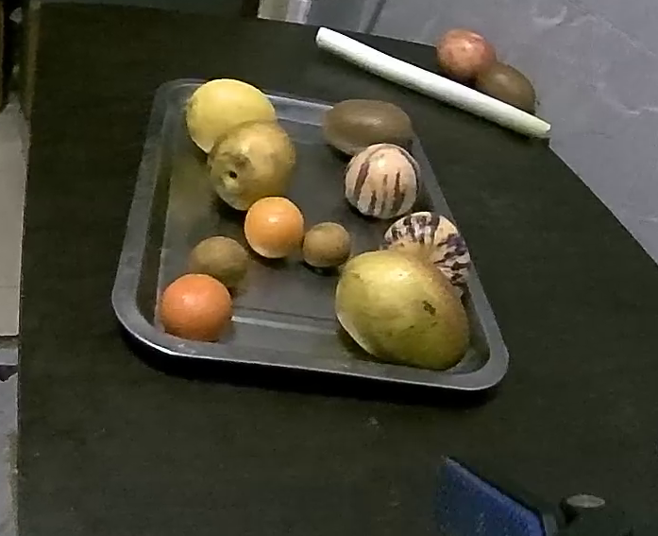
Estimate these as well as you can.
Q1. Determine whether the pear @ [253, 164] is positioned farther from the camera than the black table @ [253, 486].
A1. Yes.

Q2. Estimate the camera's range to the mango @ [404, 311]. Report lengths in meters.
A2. 0.330 m or so.

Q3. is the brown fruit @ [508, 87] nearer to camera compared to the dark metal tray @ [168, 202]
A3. No.

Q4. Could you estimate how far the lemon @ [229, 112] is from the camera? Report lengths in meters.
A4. 0.446 m or so.

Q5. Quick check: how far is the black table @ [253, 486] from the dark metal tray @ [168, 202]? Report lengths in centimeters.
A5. Best guess: 20.7 cm.

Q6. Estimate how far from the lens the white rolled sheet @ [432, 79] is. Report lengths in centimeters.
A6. 67.4 cm.

